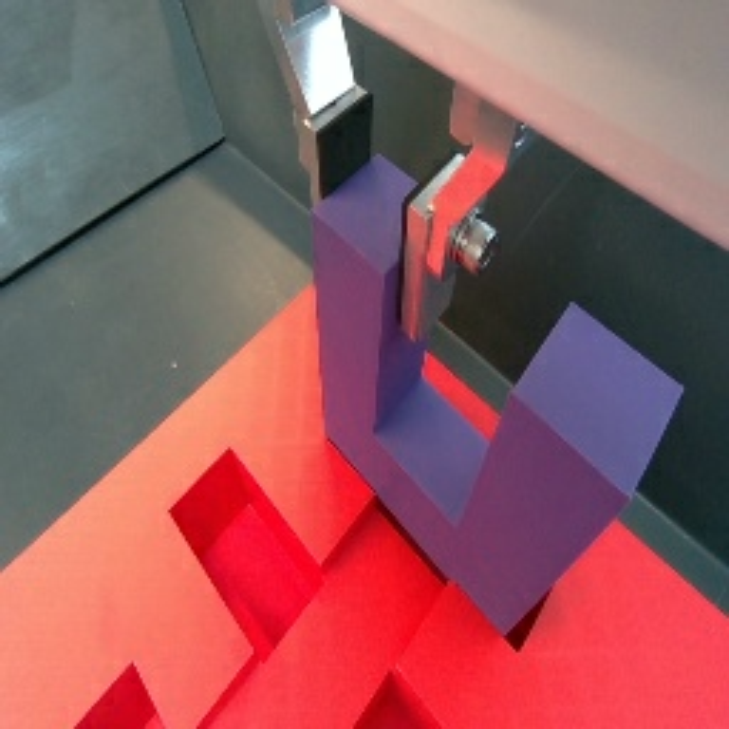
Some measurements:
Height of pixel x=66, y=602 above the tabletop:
54 mm
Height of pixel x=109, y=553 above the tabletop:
53 mm
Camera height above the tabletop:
236 mm
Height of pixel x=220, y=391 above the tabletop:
53 mm
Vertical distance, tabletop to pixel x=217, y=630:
53 mm
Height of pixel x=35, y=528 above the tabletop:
0 mm
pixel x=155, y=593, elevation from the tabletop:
53 mm
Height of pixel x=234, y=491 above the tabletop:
26 mm
